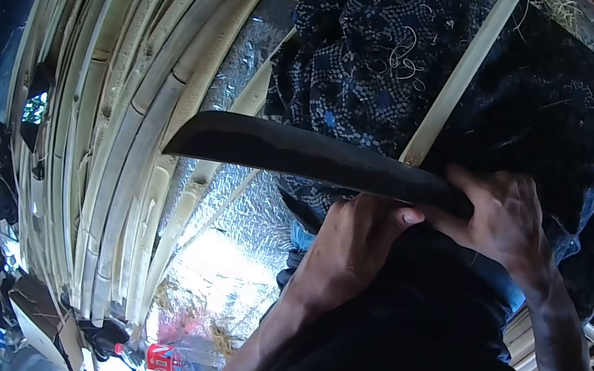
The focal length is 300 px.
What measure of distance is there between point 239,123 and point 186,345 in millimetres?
662

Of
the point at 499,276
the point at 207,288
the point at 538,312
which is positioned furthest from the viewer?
the point at 207,288

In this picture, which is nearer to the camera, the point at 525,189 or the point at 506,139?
the point at 525,189

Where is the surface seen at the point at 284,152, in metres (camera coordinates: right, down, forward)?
(-0.011, -0.028, 0.247)

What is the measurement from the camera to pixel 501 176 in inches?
9.22

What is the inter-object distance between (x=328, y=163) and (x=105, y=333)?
2.710 ft

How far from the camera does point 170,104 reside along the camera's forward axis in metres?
0.379

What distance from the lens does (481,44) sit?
225 millimetres

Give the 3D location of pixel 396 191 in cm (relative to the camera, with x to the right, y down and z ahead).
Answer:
(8.9, 0.4, 26.1)

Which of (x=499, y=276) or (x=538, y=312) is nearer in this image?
(x=538, y=312)

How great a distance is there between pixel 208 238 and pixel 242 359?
23.5cm

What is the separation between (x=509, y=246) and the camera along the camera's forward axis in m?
0.229

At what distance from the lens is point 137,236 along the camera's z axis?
483 mm

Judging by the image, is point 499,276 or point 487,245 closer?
point 487,245

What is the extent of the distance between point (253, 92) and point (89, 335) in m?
0.895

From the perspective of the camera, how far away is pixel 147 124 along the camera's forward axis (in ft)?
1.281

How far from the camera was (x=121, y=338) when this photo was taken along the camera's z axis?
25.75 inches

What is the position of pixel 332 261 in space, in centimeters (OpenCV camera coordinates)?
(3.1, 6.6, 25.4)

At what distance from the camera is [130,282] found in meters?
0.528

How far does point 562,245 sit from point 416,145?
0.262m

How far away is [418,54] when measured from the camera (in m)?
0.243

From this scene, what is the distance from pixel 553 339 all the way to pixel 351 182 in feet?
0.995

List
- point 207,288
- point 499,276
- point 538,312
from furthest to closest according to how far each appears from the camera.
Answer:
point 207,288 → point 499,276 → point 538,312
